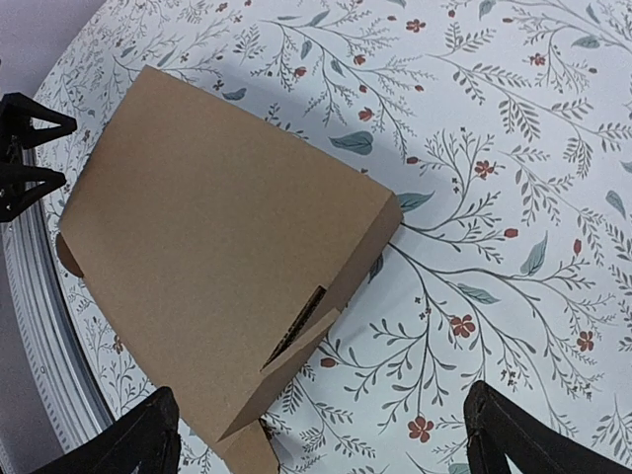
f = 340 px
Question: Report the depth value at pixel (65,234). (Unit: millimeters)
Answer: Depth: 257 mm.

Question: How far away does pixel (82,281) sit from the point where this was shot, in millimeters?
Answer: Roughly 326 mm.

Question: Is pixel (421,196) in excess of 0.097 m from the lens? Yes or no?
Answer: yes

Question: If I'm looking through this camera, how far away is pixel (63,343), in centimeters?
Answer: I'd estimate 33 cm.

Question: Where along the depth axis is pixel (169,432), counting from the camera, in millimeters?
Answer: Maybe 85 mm.

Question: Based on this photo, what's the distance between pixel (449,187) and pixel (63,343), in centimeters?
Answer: roughly 46 cm

